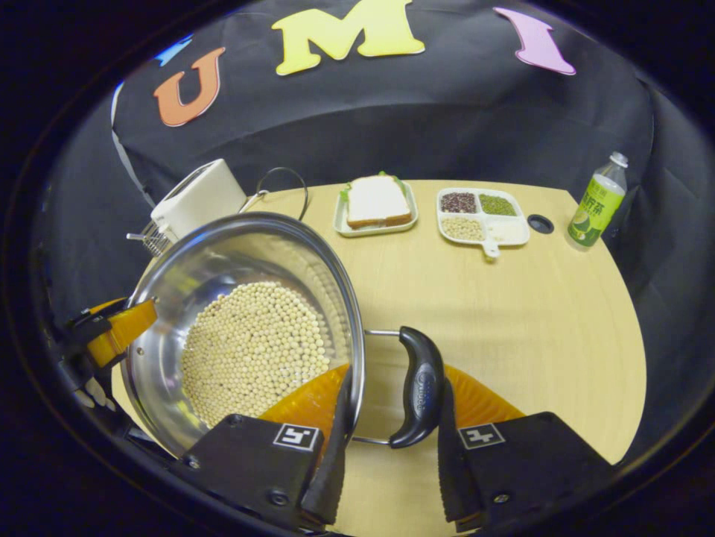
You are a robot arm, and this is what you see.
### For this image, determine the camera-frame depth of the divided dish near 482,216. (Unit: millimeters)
Approximately 357 millimeters.

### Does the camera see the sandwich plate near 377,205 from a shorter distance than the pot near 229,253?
No.

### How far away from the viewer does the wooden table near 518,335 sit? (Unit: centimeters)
Approximately 24.0 centimeters.

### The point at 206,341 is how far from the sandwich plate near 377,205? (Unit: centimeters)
Approximately 34.1 centimeters.

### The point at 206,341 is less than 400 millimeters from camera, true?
Yes.

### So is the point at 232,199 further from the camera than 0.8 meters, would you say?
No.

